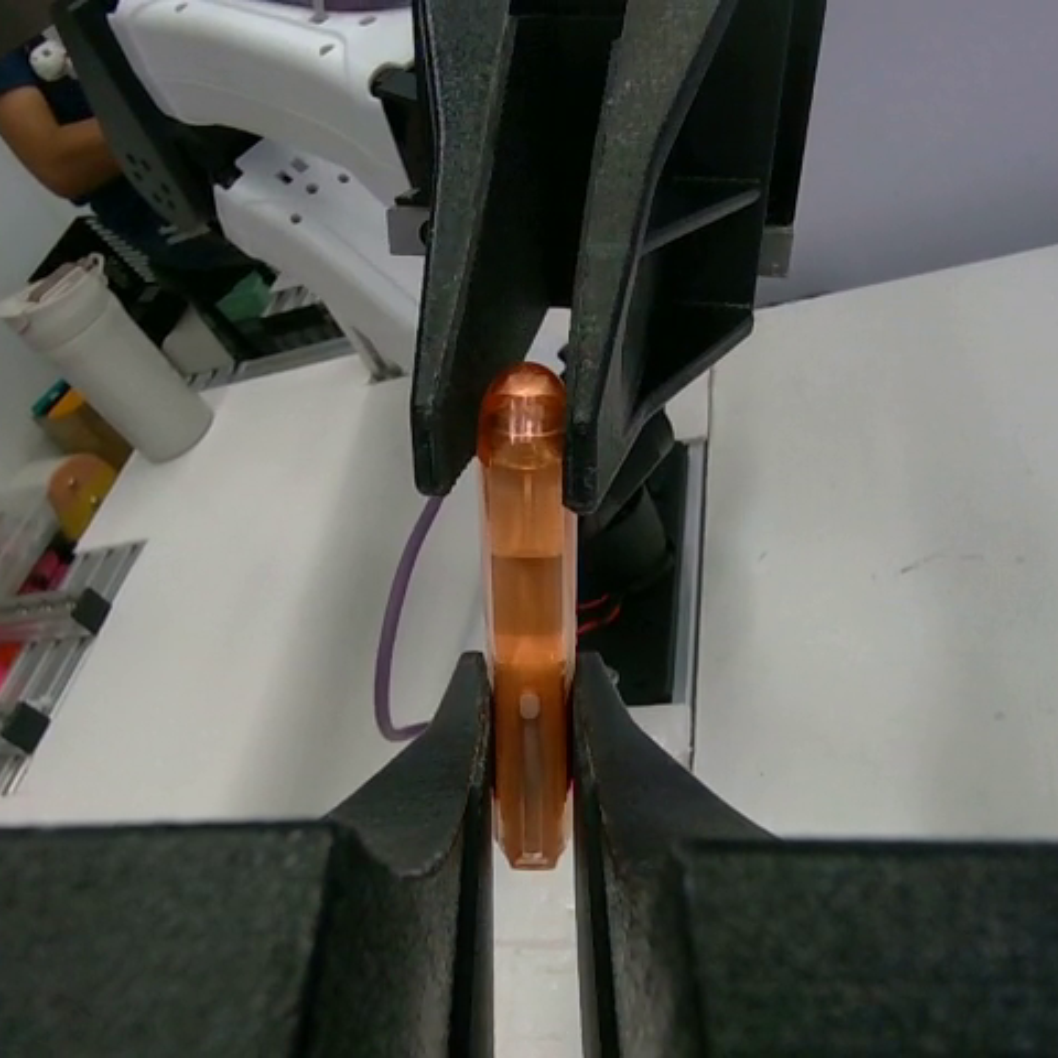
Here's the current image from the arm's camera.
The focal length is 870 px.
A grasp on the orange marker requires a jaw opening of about 0.5 inches.
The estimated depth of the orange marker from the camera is 4.3 inches.
